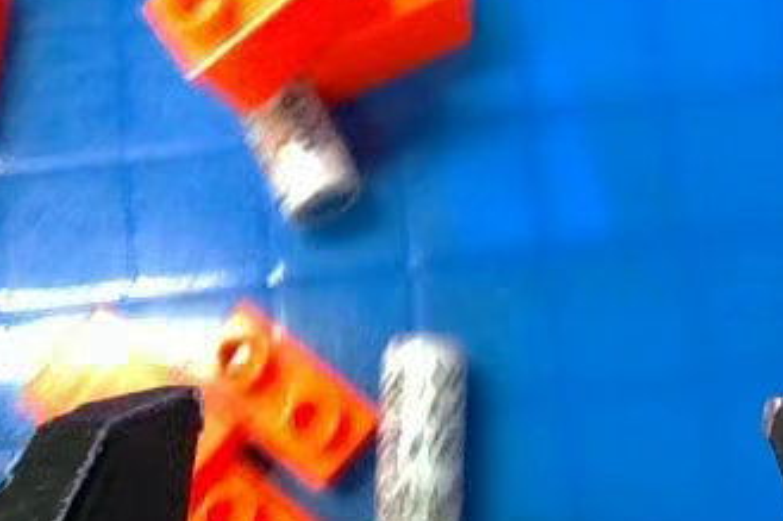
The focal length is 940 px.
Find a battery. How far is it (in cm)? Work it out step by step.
Pixel: (420, 450)
Edge pixels: (377, 487), (463, 491)
Apparent size = √((463 - 377)² + (491 - 487)²) = 86 px
True size ≈ 1.4 cm
Distance from the camera = focal length × true size / apparent size = 940 × 1.4 / 86 = 15.3 cm
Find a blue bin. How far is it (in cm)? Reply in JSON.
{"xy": [615, 198], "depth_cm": 17.3}
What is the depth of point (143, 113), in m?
0.176
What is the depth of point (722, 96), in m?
0.176
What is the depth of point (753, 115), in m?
0.175
